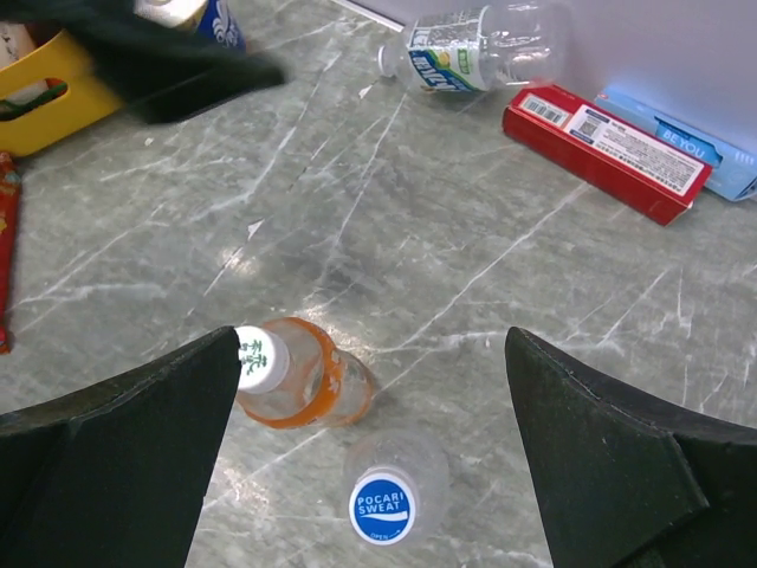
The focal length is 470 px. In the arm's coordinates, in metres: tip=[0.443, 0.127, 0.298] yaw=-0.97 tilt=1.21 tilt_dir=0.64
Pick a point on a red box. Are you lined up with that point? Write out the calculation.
Red box: at (645, 172)
Going straight down, the gripper lands at: (413, 405)
Error right in the image ~ 0.212 m
Error up in the image ~ 0.199 m
Image right, in the arm's axes = (cos(yaw), sin(yaw)) = (cos(-0.97), sin(-0.97)) = (0.565, -0.825)
Image up, in the arm's axes = (-sin(yaw), cos(yaw)) = (0.825, 0.565)
Move = error right * image right + error up * image up = 0.212 * (0.565, -0.825) + 0.199 * (0.825, 0.565) = (0.284, -0.062) m
Target = tip + move = (0.443, 0.127) + (0.284, -0.062) = (0.727, 0.065) m
Length of the move = sqrt(0.284**2 + (-0.062)**2) = 0.291 m
Lined up (within 0.02 m)? 0.291 >= 0.02, so no
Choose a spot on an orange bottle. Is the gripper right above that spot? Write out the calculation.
Orange bottle: at (298, 381)
Going straight down, the gripper lands at: (413, 405)
Error right in the image ~ -0.049 m
Error up in the image ~ -0.003 m
Image right, in the arm's axes = (cos(yaw), sin(yaw)) = (cos(-0.97), sin(-0.97)) = (0.565, -0.825)
Image up, in the arm's axes = (-sin(yaw), cos(yaw)) = (0.825, 0.565)
Move = error right * image right + error up * image up = -0.049 * (0.565, -0.825) + (-0.003) * (0.825, 0.565) = (-0.030, 0.039) m
Target = tip + move = (0.443, 0.127) + (-0.030, 0.039) = (0.413, 0.166) m
Length of the move = sqrt((-0.030)**2 + 0.039**2) = 0.049 m
Lined up (within 0.02 m)? 0.049 >= 0.02, so no
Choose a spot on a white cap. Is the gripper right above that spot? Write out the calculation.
White cap: at (264, 354)
Going straight down, the gripper lands at: (413, 405)
Error right in the image ~ -0.057 m
Error up in the image ~ 0.007 m
Image right, in the arm's axes = (cos(yaw), sin(yaw)) = (cos(-0.97), sin(-0.97)) = (0.565, -0.825)
Image up, in the arm's axes = (-sin(yaw), cos(yaw)) = (0.825, 0.565)
Move = error right * image right + error up * image up = -0.057 * (0.565, -0.825) + 0.007 * (0.825, 0.565) = (-0.026, 0.051) m
Target = tip + move = (0.443, 0.127) + (-0.026, 0.051) = (0.417, 0.178) m
Length of the move = sqrt((-0.026)**2 + 0.051**2) = 0.057 m
Lined up (within 0.02 m)? 0.057 >= 0.02, so no
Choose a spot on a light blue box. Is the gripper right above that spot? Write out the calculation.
Light blue box: at (731, 180)
Going straight down, the gripper lands at: (413, 405)
Error right in the image ~ 0.296 m
Error up in the image ~ 0.198 m
Image right, in the arm's axes = (cos(yaw), sin(yaw)) = (cos(-0.97), sin(-0.97)) = (0.565, -0.825)
Image up, in the arm's axes = (-sin(yaw), cos(yaw)) = (0.825, 0.565)
Move = error right * image right + error up * image up = 0.296 * (0.565, -0.825) + 0.198 * (0.825, 0.565) = (0.331, -0.132) m
Target = tip + move = (0.443, 0.127) + (0.331, -0.132) = (0.774, -0.005) m
Length of the move = sqrt(0.331**2 + (-0.132)**2) = 0.356 m
Lined up (within 0.02 m)? 0.356 >= 0.02, so no
